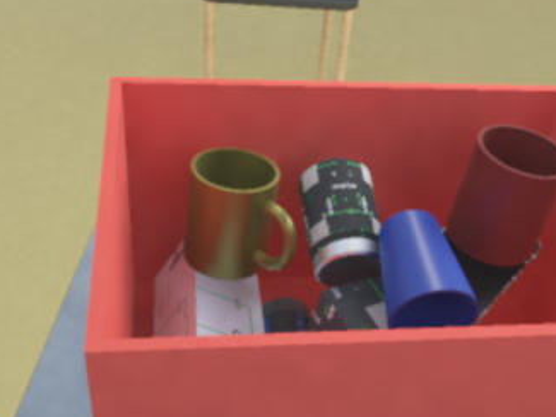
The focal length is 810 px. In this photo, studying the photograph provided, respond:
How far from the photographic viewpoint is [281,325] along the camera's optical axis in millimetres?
688

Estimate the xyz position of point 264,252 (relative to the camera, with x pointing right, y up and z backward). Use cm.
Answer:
(-1.1, -3.7, -67.1)

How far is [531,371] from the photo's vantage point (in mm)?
484

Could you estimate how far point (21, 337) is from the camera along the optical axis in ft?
5.878

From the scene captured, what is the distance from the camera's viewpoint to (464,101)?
0.706 meters

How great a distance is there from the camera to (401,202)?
76.7cm

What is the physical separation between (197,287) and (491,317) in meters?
0.309

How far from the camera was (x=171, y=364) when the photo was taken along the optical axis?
44.5cm

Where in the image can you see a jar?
(341, 221)

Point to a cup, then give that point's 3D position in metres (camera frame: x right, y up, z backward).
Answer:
(419, 274), at (0.099, -0.046, -0.556)

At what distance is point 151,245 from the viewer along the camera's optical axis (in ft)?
2.517

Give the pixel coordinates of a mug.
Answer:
(235, 216)

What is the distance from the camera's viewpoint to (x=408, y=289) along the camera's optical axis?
55.2 cm

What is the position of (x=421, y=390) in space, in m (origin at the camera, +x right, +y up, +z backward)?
(0.088, -0.112, -0.484)
